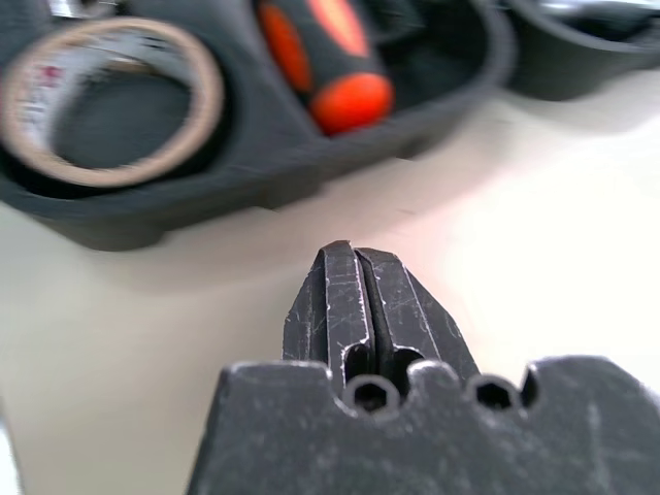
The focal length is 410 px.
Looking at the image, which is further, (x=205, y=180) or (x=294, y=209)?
(x=294, y=209)

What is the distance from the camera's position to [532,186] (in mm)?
126

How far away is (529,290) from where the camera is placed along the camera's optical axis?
0.113 metres

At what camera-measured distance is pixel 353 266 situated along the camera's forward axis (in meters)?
0.079

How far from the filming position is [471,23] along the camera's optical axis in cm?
11.9

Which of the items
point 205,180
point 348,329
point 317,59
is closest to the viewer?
point 348,329

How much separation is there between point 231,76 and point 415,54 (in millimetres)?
62

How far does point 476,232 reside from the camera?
119 mm

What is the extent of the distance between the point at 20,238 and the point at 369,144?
0.326 ft

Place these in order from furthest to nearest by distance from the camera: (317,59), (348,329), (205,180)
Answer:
(317,59)
(205,180)
(348,329)

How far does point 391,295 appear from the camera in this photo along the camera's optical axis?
0.072m

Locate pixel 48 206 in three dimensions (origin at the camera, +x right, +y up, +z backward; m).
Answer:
(-0.059, 0.009, -0.087)

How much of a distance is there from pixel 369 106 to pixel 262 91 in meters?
0.029

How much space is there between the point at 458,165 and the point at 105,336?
111 mm

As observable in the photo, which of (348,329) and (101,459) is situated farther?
(101,459)

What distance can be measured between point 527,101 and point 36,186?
0.148 meters

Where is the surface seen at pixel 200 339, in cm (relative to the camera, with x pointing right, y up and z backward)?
(-3.1, -2.3, -10.2)

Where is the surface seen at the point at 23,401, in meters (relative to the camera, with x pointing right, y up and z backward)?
(-0.072, -0.037, -0.096)

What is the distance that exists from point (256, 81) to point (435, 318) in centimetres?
8.0

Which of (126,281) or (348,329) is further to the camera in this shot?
(126,281)

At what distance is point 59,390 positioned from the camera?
9.7 cm

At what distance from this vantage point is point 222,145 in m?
0.104

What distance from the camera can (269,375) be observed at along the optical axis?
1.97 inches
